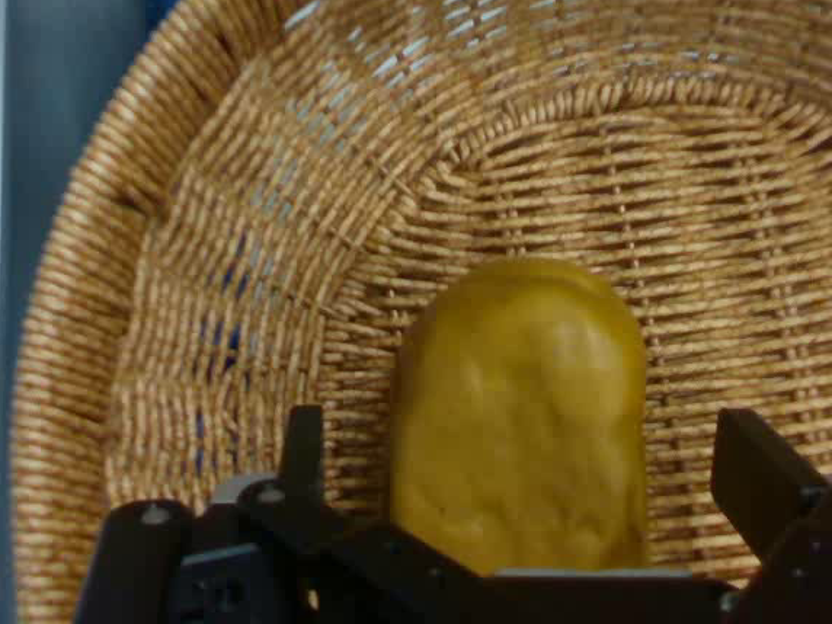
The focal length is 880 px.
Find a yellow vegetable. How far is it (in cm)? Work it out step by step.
Position in the image: (528, 413)
Edge pixels: (392, 417), (644, 415)
Size in the image = √((644 - 392)² + (417 - 415)²) = 252 px
Actual size ≈ 5.4 cm
Depth = focal length · actual size / size in the image = 880 · 5.4 / 252 = 18.9 cm
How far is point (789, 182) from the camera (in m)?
0.232
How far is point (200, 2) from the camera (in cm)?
23.5
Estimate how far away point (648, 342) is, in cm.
23.1
